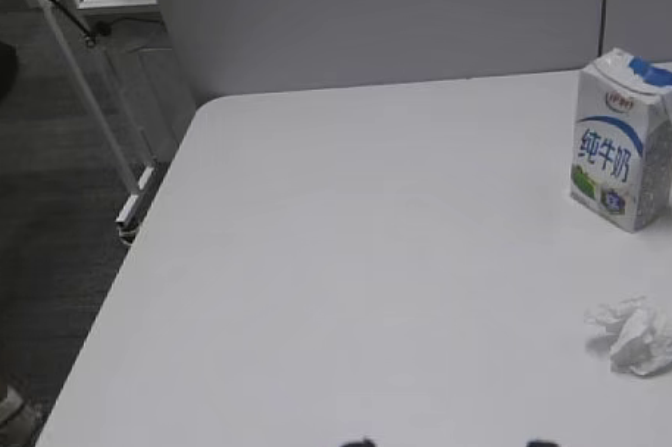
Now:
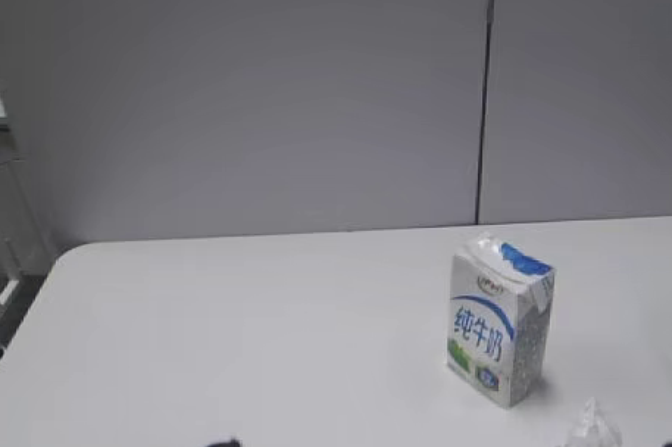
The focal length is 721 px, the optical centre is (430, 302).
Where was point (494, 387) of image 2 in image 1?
[620, 210]
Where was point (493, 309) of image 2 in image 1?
[621, 127]
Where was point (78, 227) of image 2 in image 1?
[214, 81]
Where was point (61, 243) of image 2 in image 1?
[198, 97]
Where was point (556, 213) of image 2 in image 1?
out of view
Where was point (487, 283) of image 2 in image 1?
[616, 99]
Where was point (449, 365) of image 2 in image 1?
[572, 194]
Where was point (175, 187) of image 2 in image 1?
[303, 35]
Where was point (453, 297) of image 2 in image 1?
[579, 120]
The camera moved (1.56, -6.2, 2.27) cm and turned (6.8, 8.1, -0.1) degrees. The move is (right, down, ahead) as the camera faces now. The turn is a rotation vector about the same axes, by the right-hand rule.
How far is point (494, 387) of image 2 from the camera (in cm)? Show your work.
In image 1: (620, 210)
Lens distortion: small
With the camera's turn undone = (620, 210) rotated by (-6.8, -8.1, 0.1) degrees = (513, 298)
Disparity in y = 298 - 387 = -89 px
Pixels from centre = 298 - 302 = -4 px
Depth = (focal length * move down - pixels from centre * move ahead) / disparity = (721 * (-6.2) - (-4) * 2.27) / (-89) = (-4470.2 - (-9.08)) / (-89) = -4461.12 / (-89) = 50.1 cm
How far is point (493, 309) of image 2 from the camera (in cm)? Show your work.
In image 1: (621, 127)
Lens distortion: small
With the camera's turn undone = (621, 127) rotated by (-6.8, -8.1, 0.1) degrees = (512, 219)
Disparity in y = 219 - 309 = -90 px
Pixels from centre = 219 - 302 = -83 px
Depth = (focal length * move down - pixels from centre * move ahead) / disparity = (721 * (-6.2) - (-83) * 2.27) / (-90) = (-4470.2 - (-188.41)) / (-90) = -4281.79 / (-90) = 47.6 cm
